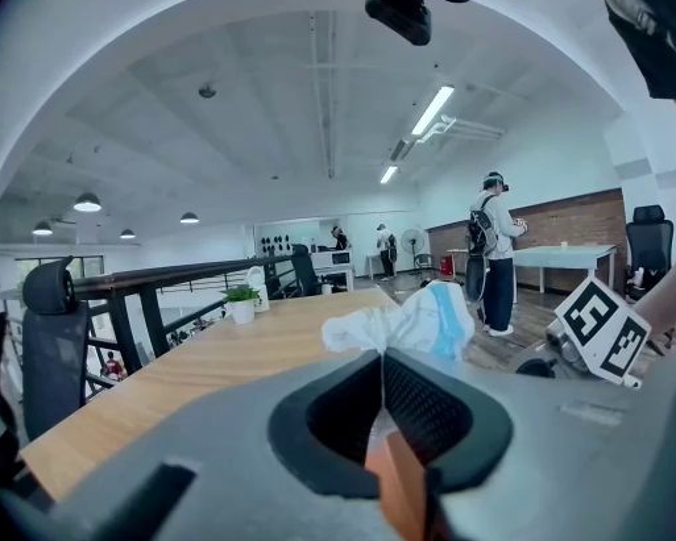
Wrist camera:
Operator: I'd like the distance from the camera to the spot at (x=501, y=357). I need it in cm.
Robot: 124.4 centimetres.
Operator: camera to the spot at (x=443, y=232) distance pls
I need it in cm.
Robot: 489.1 centimetres.
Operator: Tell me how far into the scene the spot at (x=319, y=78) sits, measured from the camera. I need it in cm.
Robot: 206.3 centimetres.
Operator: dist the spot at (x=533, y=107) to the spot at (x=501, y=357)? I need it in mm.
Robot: 3568 millimetres.
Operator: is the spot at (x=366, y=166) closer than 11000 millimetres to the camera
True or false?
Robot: True.
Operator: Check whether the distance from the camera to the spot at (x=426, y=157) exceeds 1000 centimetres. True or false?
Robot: False.
